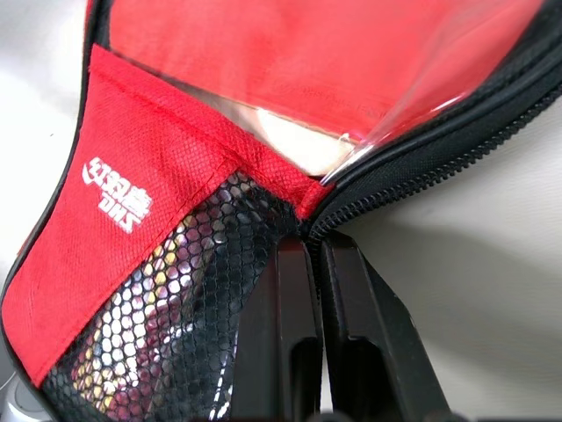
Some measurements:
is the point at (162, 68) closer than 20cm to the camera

yes

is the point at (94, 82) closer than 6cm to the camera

no

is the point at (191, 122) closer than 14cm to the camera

yes

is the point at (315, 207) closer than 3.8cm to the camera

no

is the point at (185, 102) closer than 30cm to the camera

yes

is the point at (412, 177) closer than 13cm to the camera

yes

